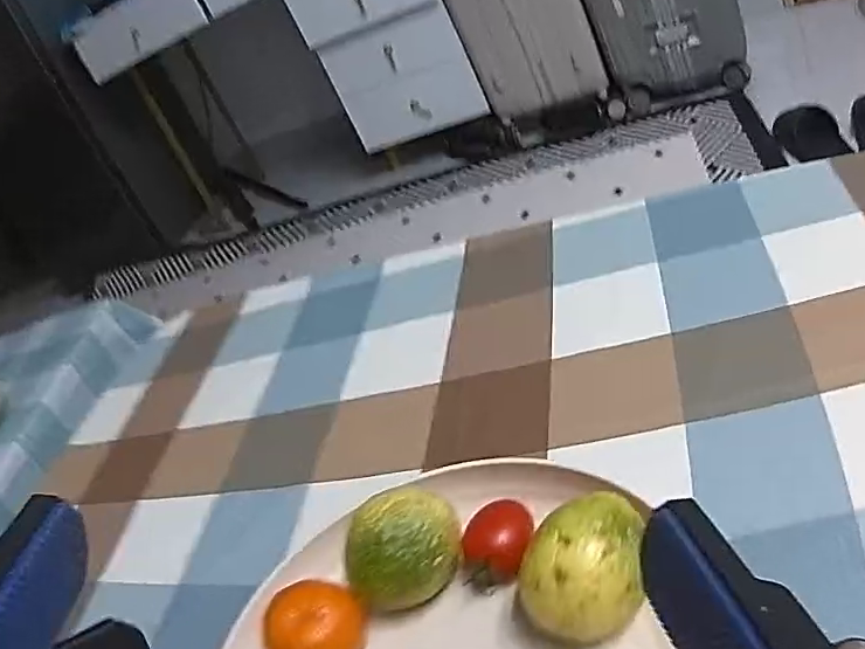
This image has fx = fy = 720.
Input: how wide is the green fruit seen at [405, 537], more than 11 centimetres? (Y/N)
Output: N
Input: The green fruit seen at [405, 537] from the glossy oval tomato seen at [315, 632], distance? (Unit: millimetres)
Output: Looks like 52 millimetres.
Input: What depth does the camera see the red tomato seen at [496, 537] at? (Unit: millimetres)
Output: It's 270 millimetres away.
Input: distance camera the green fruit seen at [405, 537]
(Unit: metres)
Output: 0.270 metres.
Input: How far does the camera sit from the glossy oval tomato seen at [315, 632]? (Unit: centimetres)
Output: Its depth is about 26.2 centimetres.
